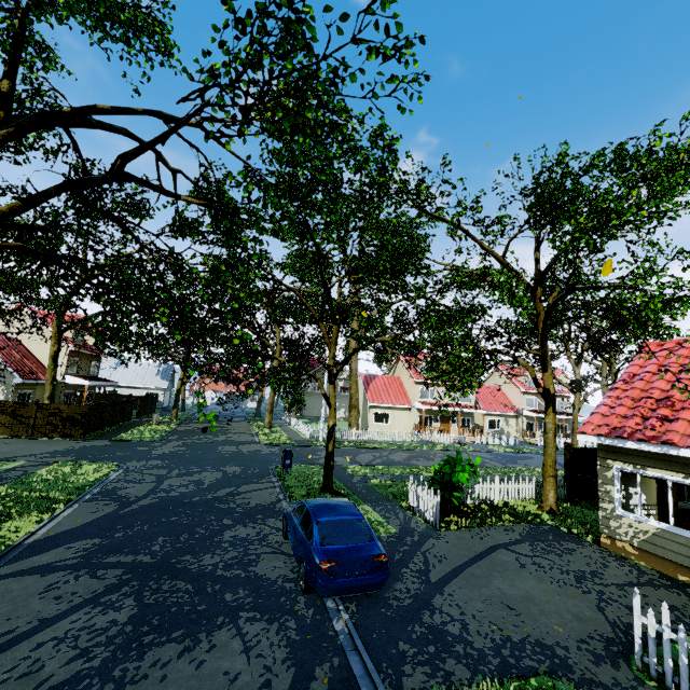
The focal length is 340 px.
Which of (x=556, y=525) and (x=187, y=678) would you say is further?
(x=556, y=525)

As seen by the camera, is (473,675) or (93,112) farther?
(93,112)

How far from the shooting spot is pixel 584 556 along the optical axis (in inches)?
376

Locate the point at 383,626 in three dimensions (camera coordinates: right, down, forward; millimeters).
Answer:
(703, 5181, 6340)

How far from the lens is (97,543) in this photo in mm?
8711

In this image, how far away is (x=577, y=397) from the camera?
80.1ft

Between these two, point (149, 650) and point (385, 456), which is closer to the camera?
point (149, 650)

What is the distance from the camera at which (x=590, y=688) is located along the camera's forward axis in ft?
16.9

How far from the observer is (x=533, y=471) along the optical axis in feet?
74.6

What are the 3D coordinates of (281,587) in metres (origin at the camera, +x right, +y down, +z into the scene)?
(-1.36, 5.21, 7.42)

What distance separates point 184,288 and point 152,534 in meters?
7.40

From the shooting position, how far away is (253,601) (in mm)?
6855

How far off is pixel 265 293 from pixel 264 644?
372 inches

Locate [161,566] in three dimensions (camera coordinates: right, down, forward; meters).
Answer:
(-4.19, 5.04, 7.86)

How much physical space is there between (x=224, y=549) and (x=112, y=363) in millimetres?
49787

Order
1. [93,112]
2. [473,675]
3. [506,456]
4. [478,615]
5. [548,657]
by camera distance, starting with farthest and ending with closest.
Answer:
[506,456] > [93,112] > [478,615] > [548,657] > [473,675]

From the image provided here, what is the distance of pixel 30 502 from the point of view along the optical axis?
35.2 ft

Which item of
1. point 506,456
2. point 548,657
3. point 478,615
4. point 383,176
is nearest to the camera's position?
point 548,657

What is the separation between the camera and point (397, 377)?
4238 cm

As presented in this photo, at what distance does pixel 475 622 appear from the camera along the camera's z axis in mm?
6531

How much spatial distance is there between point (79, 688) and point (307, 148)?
29.3 feet

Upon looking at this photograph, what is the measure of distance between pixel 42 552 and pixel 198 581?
405cm

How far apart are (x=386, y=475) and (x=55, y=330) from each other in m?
24.7
